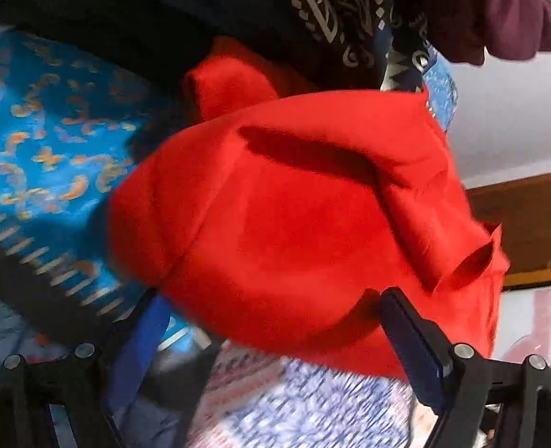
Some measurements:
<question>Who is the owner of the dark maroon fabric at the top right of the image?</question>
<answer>The photo does not show who owns the maroon fabric, so it is not possible to tell.</answer>
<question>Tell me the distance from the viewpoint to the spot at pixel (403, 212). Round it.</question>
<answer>Roughly 5 in.</answer>
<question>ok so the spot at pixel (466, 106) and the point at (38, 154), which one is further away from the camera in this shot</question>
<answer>The spot at pixel (466, 106).</answer>
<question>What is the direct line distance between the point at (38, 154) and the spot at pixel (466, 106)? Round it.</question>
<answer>Roughly 72 in.</answer>
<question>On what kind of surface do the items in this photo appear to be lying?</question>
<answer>The items appear to be lying on patterned fabric, with blue areas and a pale, floral-looking area visible.</answer>
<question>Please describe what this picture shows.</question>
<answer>The picture shows a crumpled bright red cloth lying among other plain and patterned fabrics, with dark gripper parts visible along the bottom edge.</answer>
